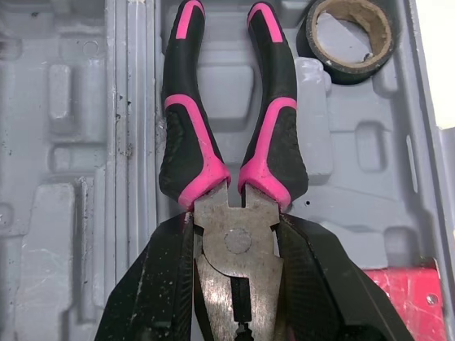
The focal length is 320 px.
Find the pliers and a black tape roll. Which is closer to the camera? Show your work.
Pliers: pixel (215, 254), depth ≈ 8.9 cm
Black tape roll: pixel (361, 12), depth ≈ 14.5 cm
Depths: 8.9 < 14.5
Closer to the camera: pliers
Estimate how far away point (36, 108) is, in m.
0.14
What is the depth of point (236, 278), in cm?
8.7
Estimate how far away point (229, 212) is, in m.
0.09
